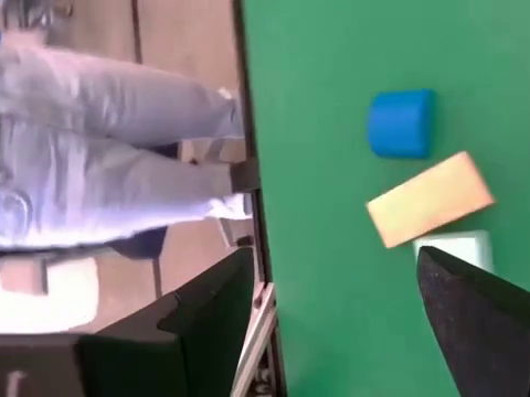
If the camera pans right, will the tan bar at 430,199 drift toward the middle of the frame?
Yes
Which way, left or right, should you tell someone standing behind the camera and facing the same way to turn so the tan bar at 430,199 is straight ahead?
Right
